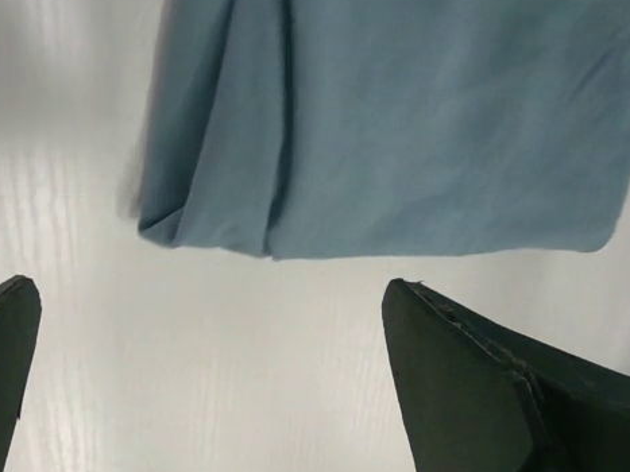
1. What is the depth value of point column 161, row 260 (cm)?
23.8 cm
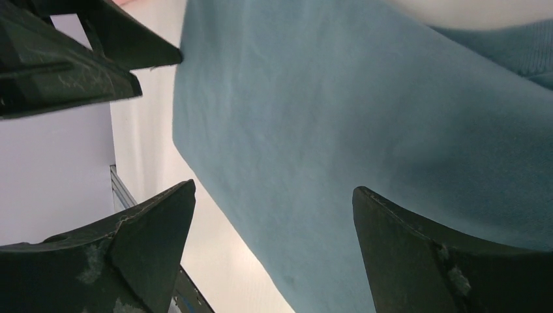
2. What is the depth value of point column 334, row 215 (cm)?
21.6 cm
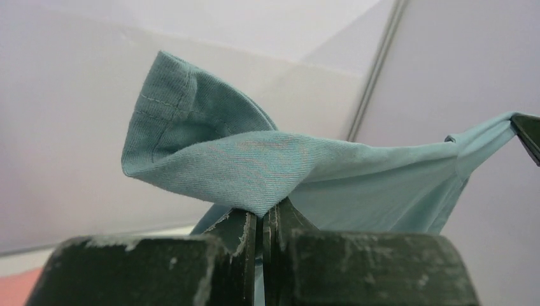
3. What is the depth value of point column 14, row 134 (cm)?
60.5 cm
